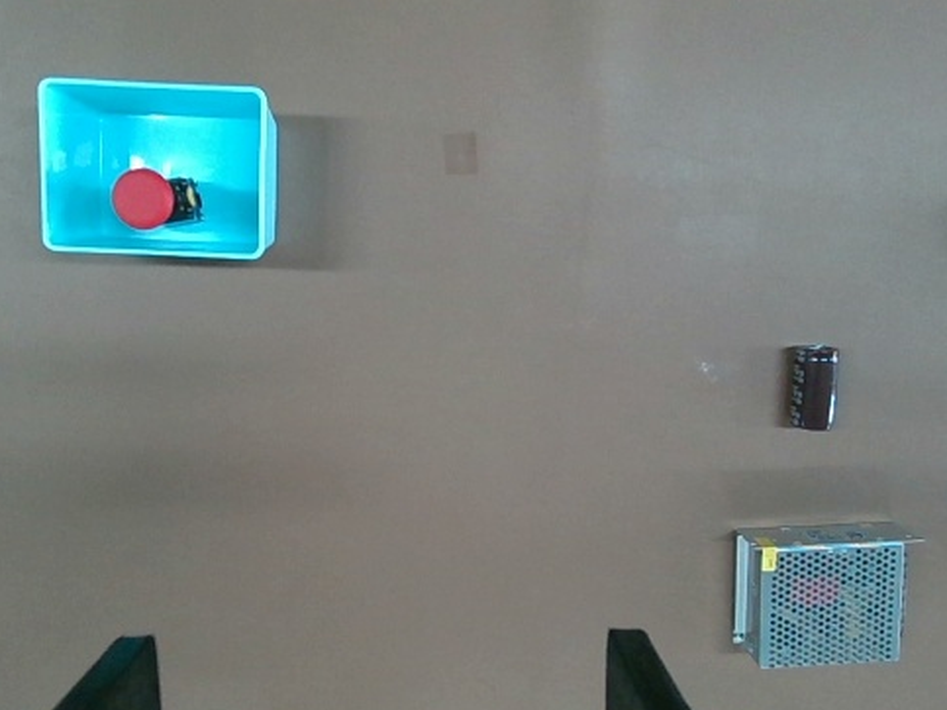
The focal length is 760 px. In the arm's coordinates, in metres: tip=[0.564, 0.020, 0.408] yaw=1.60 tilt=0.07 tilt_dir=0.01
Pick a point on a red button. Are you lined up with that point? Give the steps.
Red button: pixel (144, 199)
Spot straight below the gripper: (422, 357)
Gap right in the picture ≈ -0.174 m
Gap up in the picture ≈ 0.117 m
Picture right, in the arm's axes = (cos(yaw), sin(yaw)) = (cos(1.60), sin(1.60)) = (-0.029, 1.000)
Picture up, in the arm's axes = (-sin(yaw), cos(yaw)) = (-1.000, -0.029)
Move = gap right * picture right + gap up * picture up = -0.174 * (-0.029, 1.000) + 0.117 * (-1.000, -0.029) = (-0.112, -0.177) m
Target = tip + move = (0.564, 0.020) + (-0.112, -0.177) = (0.452, -0.157) m
Distance to move = sqrt((-0.112)^2 + (-0.177)^2) = 0.209 m
Lined up (within 0.02 m)? 0.209 >= 0.02, so no
